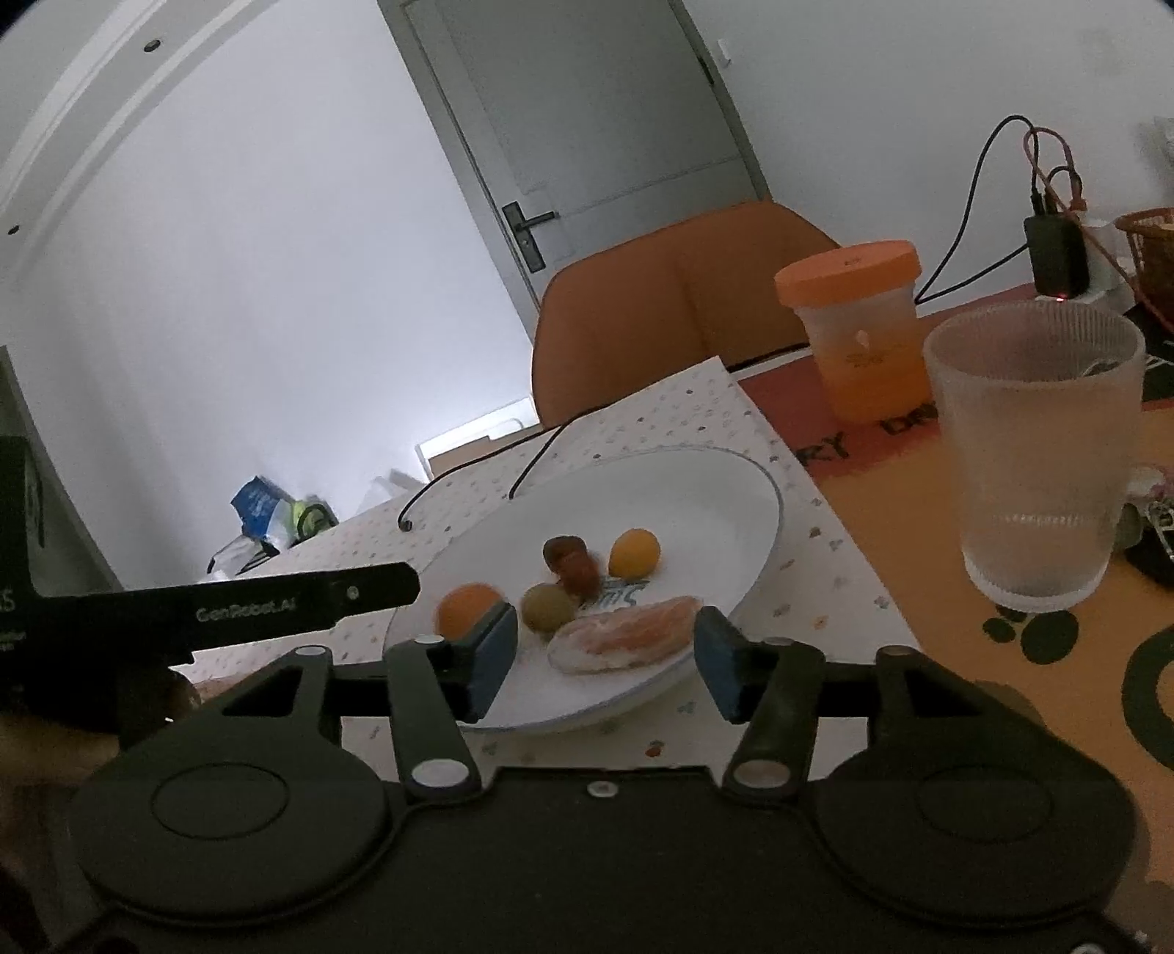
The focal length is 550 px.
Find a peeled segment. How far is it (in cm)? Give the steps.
Pixel: (629, 637)
Edge pixels: (621, 609), (632, 667)
Span in pixels = √((632 - 621)² + (667 - 609)²) = 59 px
Real span ≈ 2.5 cm
Distance = focal length × real span / span in pixels = 550 × 2.5 / 59 = 23.3 cm
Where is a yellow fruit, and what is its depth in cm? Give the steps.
Pixel: (633, 558)
Edge pixels: (626, 580), (644, 529)
Span in pixels = √((644 - 626)² + (580 - 529)²) = 54 px
Real span ≈ 2.7 cm
Distance = focal length × real span / span in pixels = 550 × 2.7 / 54 = 27.5 cm
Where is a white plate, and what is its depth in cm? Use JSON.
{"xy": [711, 508], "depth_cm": 27.9}
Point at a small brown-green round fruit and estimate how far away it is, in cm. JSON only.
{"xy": [548, 607], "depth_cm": 25.4}
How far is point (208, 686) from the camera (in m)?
0.298
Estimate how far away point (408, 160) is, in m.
1.443
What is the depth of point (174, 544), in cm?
199.6
